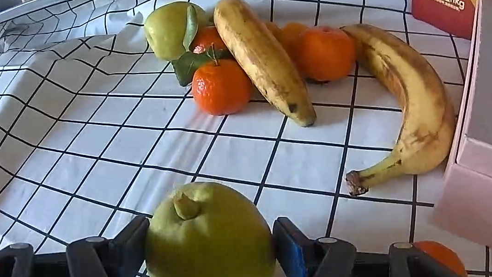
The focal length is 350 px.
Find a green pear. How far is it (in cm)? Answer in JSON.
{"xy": [209, 250], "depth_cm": 10.8}
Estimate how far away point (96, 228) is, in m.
0.226
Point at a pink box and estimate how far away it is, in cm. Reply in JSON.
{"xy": [489, 192], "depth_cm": 11.3}
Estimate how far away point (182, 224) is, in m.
0.113
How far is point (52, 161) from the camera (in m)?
0.297
